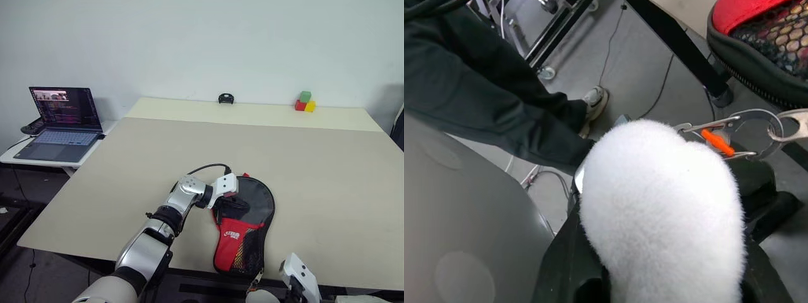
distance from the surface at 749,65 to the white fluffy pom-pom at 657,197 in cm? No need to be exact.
11

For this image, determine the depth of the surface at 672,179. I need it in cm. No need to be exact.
6

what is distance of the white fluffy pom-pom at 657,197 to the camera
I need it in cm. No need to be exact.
6

